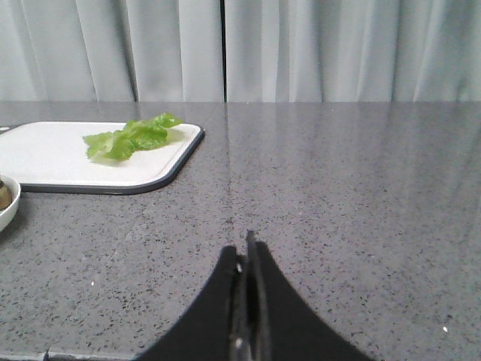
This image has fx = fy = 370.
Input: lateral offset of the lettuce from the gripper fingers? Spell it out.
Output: left by sixteen centimetres
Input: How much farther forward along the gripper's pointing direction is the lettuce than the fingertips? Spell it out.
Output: thirty-five centimetres
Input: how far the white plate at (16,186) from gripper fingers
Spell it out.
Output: thirty-four centimetres
